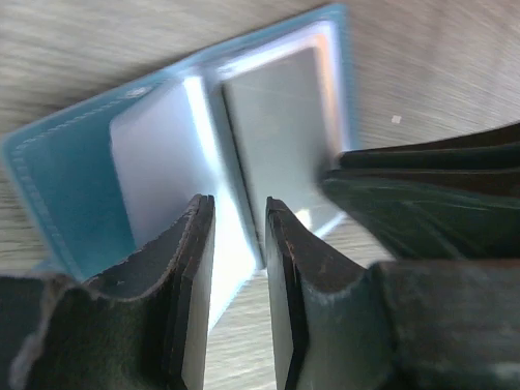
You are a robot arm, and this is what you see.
Left or right of the gripper: the grey card at [278, 126]? Use a full sentence.
In this image, the grey card at [278, 126] sits on the gripper's right.
which way to nudge the arm for the card holder at [71, 169], left or right
Use a full sentence.
The card holder at [71, 169] lies to the gripper's left.
